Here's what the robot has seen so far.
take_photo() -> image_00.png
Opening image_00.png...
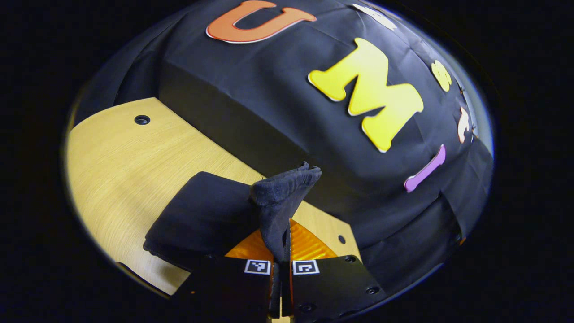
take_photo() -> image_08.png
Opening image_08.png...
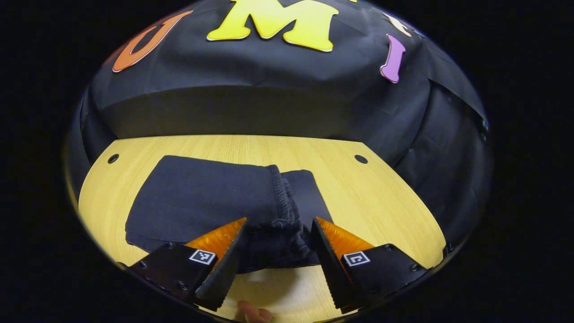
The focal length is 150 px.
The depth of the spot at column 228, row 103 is 12.7 inches.
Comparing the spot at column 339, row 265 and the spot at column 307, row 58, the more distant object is the spot at column 307, row 58.
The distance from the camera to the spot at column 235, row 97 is 12.4 inches.
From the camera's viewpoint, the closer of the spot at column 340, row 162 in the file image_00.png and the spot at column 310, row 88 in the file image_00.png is the spot at column 310, row 88 in the file image_00.png.
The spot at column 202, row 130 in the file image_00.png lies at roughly 17.1 inches from the camera.
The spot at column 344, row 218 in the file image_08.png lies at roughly 9.7 inches from the camera.
